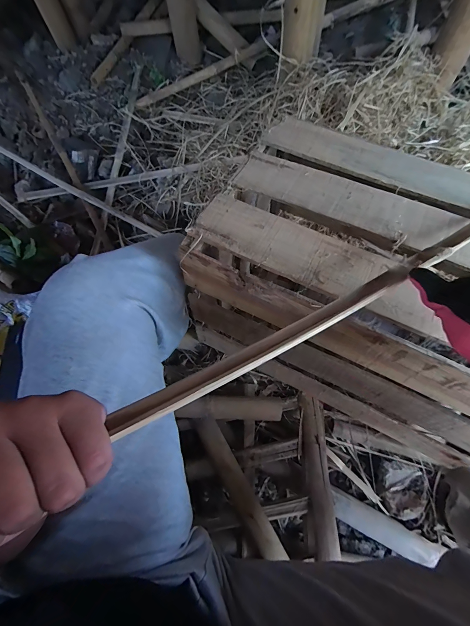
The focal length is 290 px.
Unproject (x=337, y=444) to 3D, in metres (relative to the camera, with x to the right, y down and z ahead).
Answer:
(0.234, 0.300, 0.674)

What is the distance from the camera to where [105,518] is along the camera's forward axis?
1.015 feet

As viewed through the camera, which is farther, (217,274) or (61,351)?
(217,274)

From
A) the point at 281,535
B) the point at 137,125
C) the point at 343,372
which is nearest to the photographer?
the point at 343,372

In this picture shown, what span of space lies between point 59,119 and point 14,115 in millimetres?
163

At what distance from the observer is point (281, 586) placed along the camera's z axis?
356 mm

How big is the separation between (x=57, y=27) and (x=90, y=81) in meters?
0.272

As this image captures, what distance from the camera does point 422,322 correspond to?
1.151 feet

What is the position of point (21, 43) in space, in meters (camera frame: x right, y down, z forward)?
(-0.850, -1.078, 1.176)

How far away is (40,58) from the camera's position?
3.875 ft

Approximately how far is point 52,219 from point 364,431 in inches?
41.16

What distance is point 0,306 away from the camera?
2.072ft

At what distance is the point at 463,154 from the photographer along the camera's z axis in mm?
786

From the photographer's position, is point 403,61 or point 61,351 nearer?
point 61,351

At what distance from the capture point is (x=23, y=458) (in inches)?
5.65

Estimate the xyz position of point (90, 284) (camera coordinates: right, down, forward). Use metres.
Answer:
(-0.148, -0.029, 0.302)

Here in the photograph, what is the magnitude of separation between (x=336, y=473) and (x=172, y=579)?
43.3 cm

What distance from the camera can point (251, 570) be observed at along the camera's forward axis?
39.2cm

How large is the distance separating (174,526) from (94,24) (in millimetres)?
1741

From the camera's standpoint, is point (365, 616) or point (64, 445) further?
point (365, 616)

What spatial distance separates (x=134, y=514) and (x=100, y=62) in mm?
1444

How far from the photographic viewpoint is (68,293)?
0.292 meters

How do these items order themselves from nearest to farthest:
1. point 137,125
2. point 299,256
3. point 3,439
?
point 3,439 < point 299,256 < point 137,125
